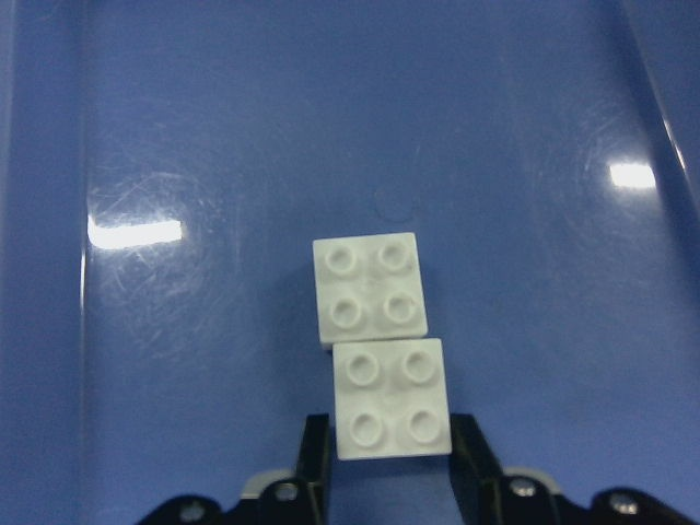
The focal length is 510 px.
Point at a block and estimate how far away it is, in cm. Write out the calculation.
Pixel: (392, 412)
Edges: (388, 341), (394, 456)
Size in pixels = √((394 − 388)² + (456 − 341)²) = 115 px
Physical size ≈ 3.1 cm
Depth = focal length × physical size / size in pixels = 510 × 3.1 / 115 = 13.7 cm
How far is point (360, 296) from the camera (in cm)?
15.2
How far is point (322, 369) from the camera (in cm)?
16.6
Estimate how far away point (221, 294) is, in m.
0.17
